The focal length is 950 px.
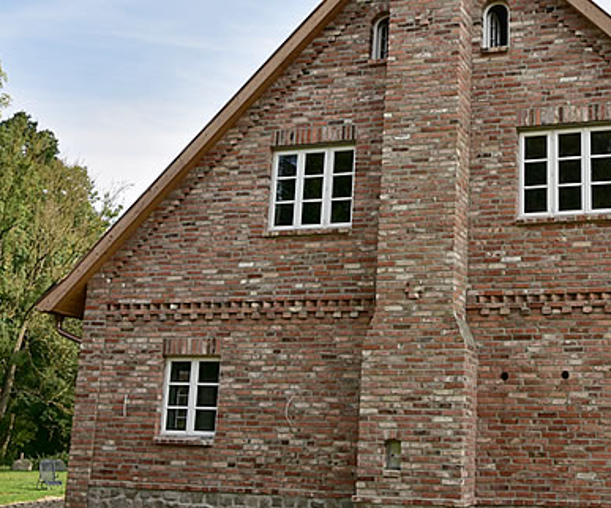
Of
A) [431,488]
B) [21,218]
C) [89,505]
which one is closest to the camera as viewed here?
[431,488]

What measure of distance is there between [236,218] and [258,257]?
754mm

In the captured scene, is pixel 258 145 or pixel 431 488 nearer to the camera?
pixel 431 488

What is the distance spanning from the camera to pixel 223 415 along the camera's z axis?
547 inches

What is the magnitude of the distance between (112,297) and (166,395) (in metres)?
1.76

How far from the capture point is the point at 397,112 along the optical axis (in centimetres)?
1331

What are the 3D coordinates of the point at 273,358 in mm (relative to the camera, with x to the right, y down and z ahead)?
(-449, 1506, 13830)

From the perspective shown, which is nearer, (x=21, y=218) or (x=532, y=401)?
(x=532, y=401)

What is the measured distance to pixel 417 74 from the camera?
1331 centimetres

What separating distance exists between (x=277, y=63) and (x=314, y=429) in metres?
5.50

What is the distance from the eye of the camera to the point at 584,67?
42.4 feet

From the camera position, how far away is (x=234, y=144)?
14.8 m

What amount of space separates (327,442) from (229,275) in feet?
9.57

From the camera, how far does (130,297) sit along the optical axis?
14.9 meters

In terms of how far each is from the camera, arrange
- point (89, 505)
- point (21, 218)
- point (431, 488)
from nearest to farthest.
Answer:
point (431, 488)
point (89, 505)
point (21, 218)

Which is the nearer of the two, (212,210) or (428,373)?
(428,373)

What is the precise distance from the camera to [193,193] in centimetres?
1490

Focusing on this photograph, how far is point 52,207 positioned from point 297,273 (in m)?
21.9

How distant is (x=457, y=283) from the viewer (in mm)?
12554

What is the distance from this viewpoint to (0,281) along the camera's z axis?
3271cm

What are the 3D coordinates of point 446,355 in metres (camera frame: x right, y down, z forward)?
(1.80, 1.30, 12.20)

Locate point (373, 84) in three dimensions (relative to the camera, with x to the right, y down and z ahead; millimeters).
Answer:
(1017, -2547, 14142)

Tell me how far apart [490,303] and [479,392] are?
1.18 m
